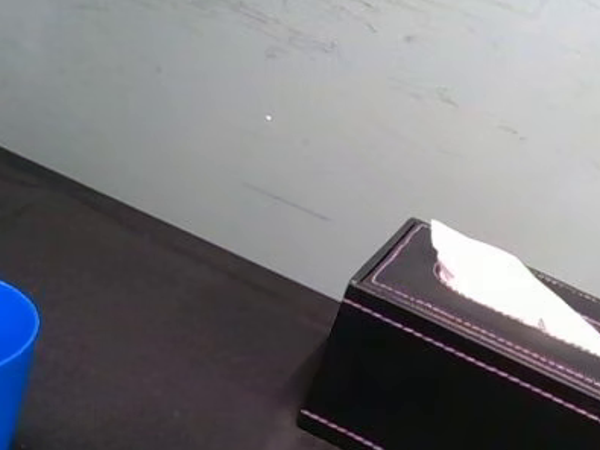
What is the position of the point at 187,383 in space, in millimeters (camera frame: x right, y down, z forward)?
(-63, 89, 332)

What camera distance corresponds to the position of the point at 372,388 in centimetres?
29.7

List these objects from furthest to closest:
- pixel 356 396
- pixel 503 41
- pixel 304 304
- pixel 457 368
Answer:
1. pixel 503 41
2. pixel 304 304
3. pixel 356 396
4. pixel 457 368

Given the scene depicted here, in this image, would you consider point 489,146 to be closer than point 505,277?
No

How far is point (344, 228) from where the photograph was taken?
0.728 metres

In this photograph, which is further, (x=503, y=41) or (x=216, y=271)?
(x=503, y=41)

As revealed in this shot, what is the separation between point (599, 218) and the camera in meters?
0.605

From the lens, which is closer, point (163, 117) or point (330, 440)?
point (330, 440)

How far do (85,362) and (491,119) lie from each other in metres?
0.473

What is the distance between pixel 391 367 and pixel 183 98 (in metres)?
0.567

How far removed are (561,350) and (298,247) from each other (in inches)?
19.62

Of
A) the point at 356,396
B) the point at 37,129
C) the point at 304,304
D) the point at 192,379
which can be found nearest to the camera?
the point at 356,396

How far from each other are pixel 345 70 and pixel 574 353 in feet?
1.533

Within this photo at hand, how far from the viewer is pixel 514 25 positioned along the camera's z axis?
0.597 metres

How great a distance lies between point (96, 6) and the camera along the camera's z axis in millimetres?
792

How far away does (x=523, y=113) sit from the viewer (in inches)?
24.11

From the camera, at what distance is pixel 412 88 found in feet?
2.143

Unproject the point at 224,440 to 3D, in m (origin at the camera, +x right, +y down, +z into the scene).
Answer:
(-0.039, 0.110, 0.300)

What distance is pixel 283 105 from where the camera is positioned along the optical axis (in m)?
0.721

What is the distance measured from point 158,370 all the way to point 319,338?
0.118 metres

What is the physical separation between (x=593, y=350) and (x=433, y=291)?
87 millimetres

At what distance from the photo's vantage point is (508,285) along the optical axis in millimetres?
306

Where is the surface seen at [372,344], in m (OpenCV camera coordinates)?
(0.036, 0.059, 0.289)
